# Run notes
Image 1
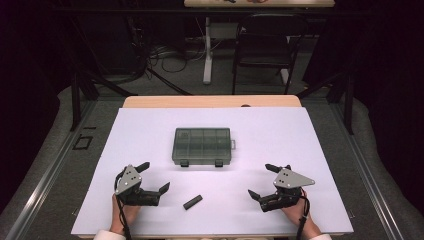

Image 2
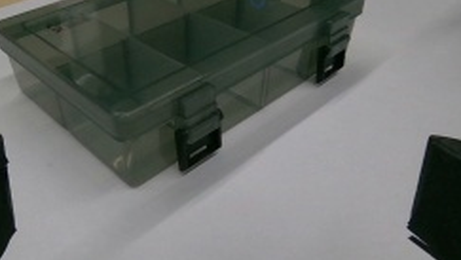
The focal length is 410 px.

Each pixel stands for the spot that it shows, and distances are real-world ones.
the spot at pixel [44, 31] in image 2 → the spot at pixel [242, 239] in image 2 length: 16.8 centimetres
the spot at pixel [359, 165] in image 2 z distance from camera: 21.8 centimetres
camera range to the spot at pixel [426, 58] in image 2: 31.2 centimetres
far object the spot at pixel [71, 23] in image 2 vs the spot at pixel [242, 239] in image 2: the spot at pixel [71, 23] in image 2
